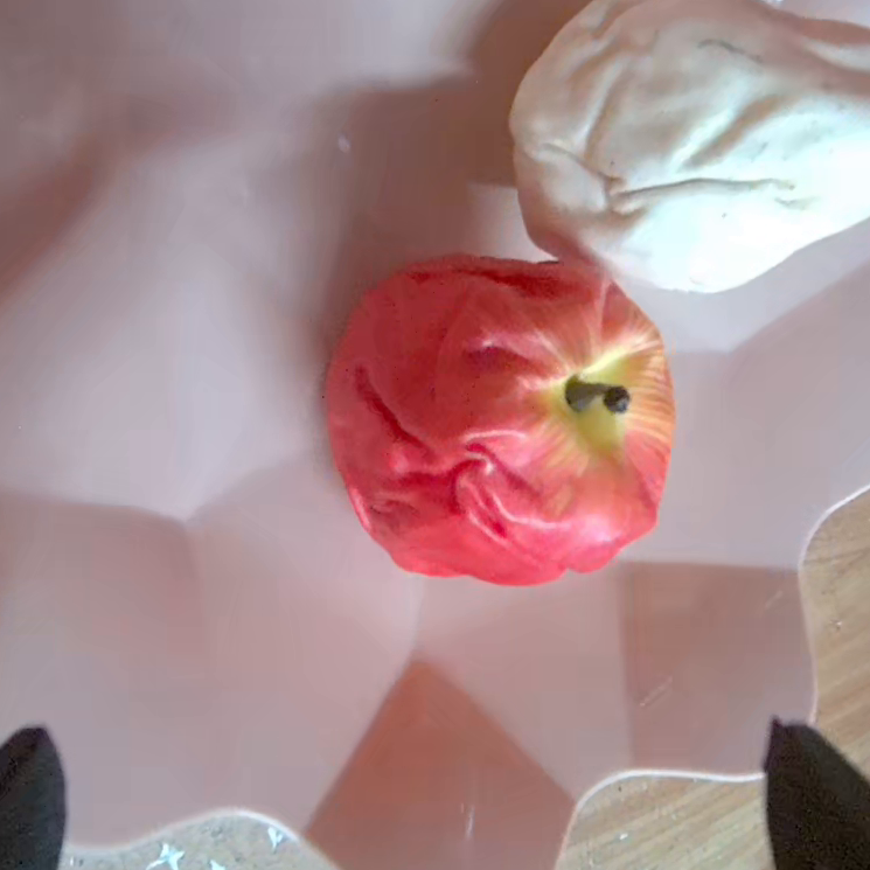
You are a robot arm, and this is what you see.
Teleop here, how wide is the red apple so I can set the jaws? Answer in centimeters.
7.1 centimetres
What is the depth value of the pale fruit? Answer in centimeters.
15.6 centimetres
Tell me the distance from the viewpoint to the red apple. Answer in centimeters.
14.1 centimetres
